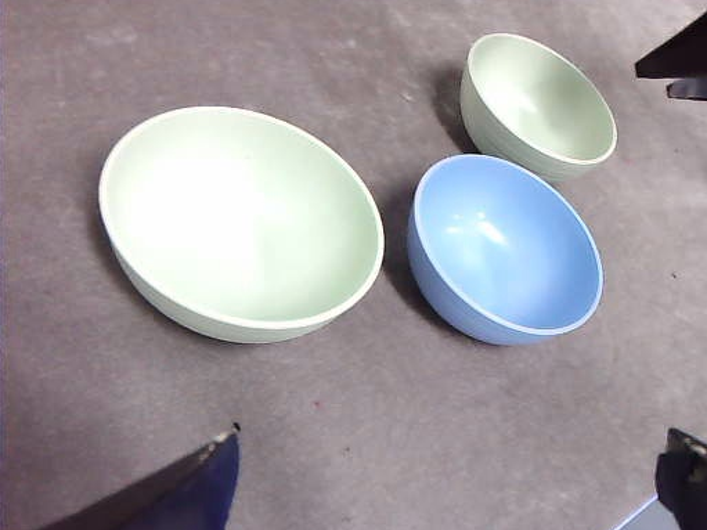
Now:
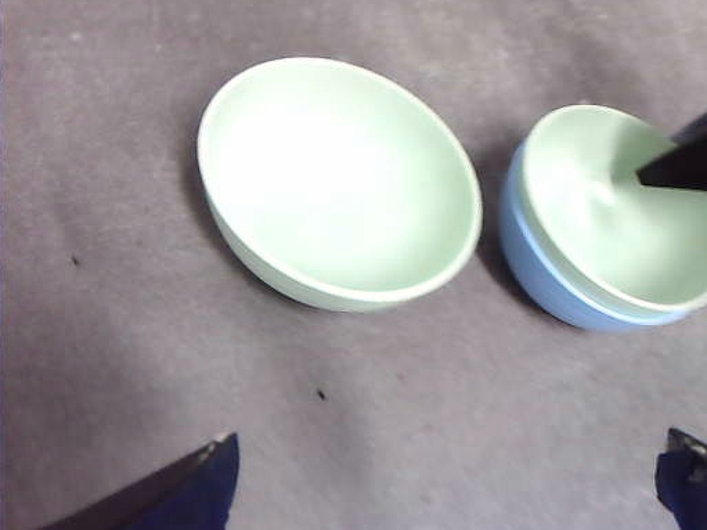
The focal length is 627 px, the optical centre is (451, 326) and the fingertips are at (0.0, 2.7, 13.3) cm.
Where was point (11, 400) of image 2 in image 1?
out of view
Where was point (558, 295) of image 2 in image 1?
[469, 317]
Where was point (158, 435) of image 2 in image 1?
[70, 477]
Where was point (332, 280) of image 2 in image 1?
[245, 313]
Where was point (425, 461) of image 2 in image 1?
[345, 483]
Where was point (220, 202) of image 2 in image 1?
[124, 247]
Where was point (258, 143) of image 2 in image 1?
[163, 189]
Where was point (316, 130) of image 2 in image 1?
[221, 174]
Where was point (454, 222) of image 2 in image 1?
[360, 250]
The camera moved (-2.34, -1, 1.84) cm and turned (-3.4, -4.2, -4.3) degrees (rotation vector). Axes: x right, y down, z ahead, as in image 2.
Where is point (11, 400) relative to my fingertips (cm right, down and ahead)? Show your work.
In image 1: out of view, so can't triangulate
Depth by eye ~ 25.3 cm
Right of the camera = (x - centre x) * depth / focal length = (11 - 451) * 25.3 / 627 = -17.8 cm
Down from the camera = (y - centre y) * depth / focal length = (400 - 326) * 25.3 / 627 = 3.0 cm
Offset = (right, down, depth) - fingertips = (-17.8, 3.0, 25.3) - (0.0, 2.7, 13.3) = (-17.8, 0.3, 12.0) cm
If I closed now, would that point be between the fingertips? no
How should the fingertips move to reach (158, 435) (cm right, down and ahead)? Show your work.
In image 1: (70, 477)
Lens distortion: small
Without the rotation = (70, 477) rotated by (3.4, 4.2, 4.3) degrees = (126, 407)
Parallax in x = 126 - 158 = -32 px
Pixels from centre = 126 - 451 = -325 px
Depth = (focal length * move right - pixels from centre * move ahead) / parallax = (627 * (-2.34) - (-325) * 1.84) / (-32) = (-1467.18 - (-598)) / (-32) = -869.18 / (-32) = 27.2 cm
Right of the camera = (x - centre x) * depth / focal length = (158 - 451) * 27.2 / 627 = -12.7 cm
Down from the camera = (y - centre y) * depth / focal length = (435 - 326) * 27.2 / 627 = 4.7 cm
Offset = (right, down, depth) - fingertips = (-12.7, 4.7, 27.2) - (0.0, 2.7, 13.3) = (-12.7, 2.0, 13.9) cm
If I closed now, would that point be between the fingertips? no
